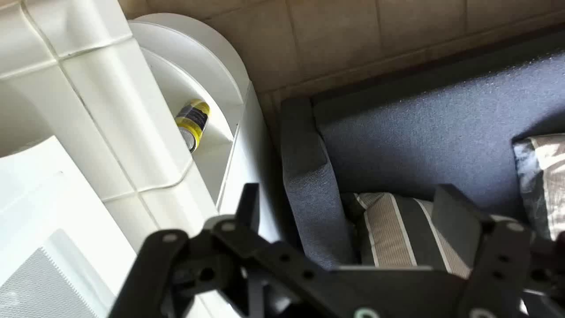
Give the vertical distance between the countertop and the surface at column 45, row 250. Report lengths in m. 0.094 meters.
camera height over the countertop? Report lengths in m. 0.309 meters.
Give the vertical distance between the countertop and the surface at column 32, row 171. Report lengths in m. 0.068 meters.
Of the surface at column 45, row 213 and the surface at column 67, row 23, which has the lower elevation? The surface at column 67, row 23.
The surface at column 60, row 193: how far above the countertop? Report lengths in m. 0.056 meters.
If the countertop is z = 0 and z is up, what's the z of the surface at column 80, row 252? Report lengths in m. 0.077 meters.
